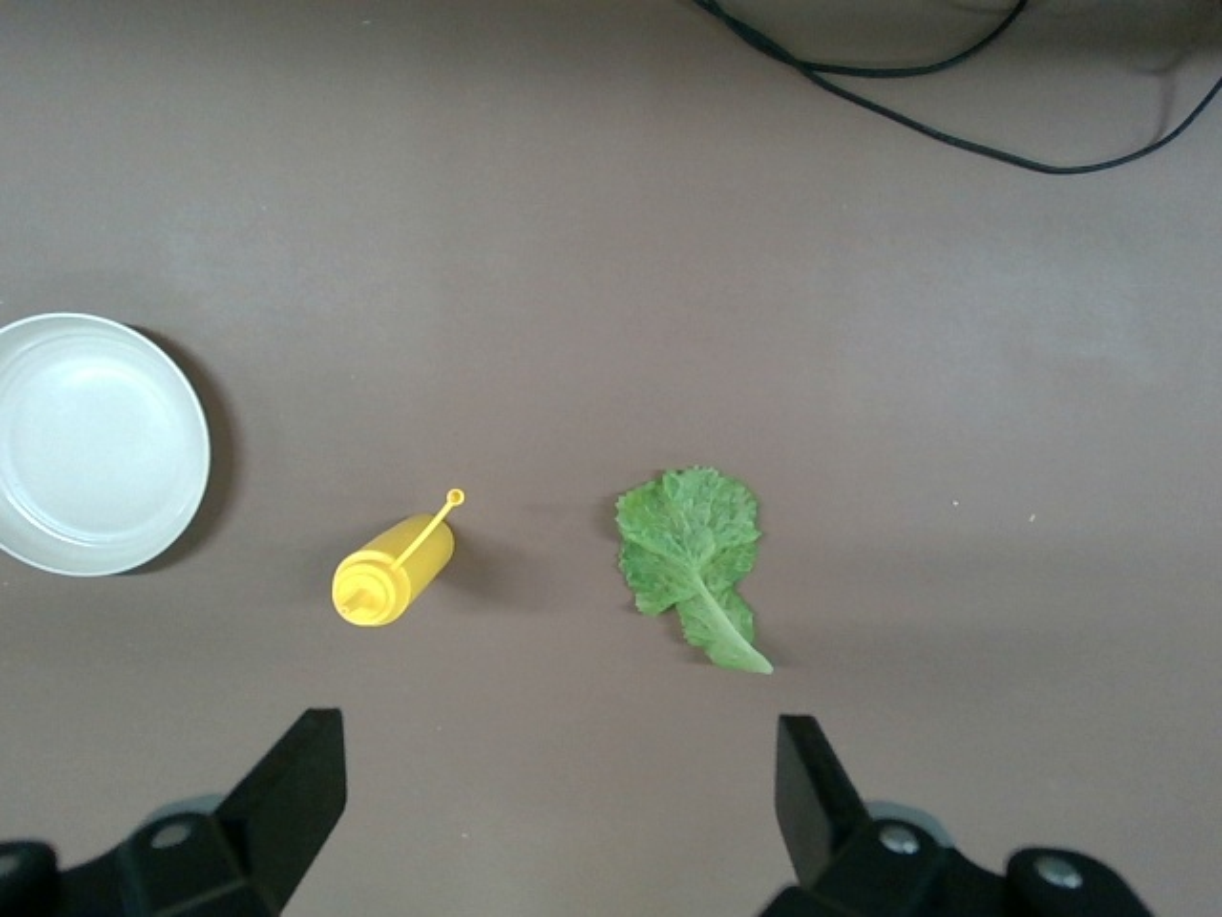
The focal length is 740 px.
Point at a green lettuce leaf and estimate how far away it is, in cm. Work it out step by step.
Location: (690, 533)
Opposite edges: (682, 470), (698, 647)
Size in pixels = √((698 - 682)² + (647 - 470)²) = 178 px
True size ≈ 13.8 cm
Depth = focal length × true size / size in pixels = 740 × 13.8 / 178 = 57.4 cm
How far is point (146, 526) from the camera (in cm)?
57.4
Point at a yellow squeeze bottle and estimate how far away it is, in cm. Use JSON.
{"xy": [375, 583], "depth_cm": 43.6}
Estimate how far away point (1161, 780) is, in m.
0.620
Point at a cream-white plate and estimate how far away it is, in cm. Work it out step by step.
Location: (104, 428)
Opposite edges: (105, 319), (105, 574)
Size in pixels = 574 - 319 = 255 px
True size ≈ 19.5 cm
Depth = focal length × true size / size in pixels = 740 × 19.5 / 255 = 56.6 cm
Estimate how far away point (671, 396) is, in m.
0.578
